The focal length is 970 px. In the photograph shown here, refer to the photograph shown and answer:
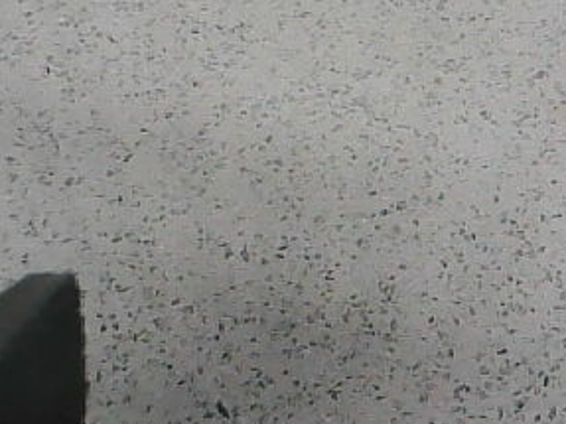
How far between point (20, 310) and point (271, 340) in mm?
207

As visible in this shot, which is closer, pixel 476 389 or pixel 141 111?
pixel 476 389

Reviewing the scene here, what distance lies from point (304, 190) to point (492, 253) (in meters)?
0.067

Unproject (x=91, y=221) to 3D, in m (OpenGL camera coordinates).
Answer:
(-0.063, -0.003, -0.330)

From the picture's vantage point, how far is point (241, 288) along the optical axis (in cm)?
31.7

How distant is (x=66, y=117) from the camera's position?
35.0 cm

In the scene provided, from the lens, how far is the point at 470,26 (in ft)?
1.202

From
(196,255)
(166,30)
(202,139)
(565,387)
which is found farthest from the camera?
(166,30)

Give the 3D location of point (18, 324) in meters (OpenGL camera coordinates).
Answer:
(-0.026, -0.011, -0.102)

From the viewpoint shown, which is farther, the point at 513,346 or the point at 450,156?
the point at 450,156

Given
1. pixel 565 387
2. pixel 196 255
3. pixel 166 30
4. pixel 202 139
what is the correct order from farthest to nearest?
pixel 166 30 > pixel 202 139 > pixel 196 255 > pixel 565 387

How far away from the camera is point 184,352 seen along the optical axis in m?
0.308

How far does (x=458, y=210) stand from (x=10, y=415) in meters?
0.245

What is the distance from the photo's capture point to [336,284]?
0.316 metres

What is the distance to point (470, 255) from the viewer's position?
0.320 meters

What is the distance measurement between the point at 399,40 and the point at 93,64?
0.114m

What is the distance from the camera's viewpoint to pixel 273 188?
0.334 metres

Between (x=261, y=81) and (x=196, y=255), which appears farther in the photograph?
(x=261, y=81)

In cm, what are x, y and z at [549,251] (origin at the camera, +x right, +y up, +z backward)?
(8.9, -1.3, -32.0)

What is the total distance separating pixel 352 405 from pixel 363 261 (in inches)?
1.87

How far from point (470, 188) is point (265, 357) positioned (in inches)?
3.58

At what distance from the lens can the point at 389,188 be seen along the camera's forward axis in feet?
1.092

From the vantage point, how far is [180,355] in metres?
0.307
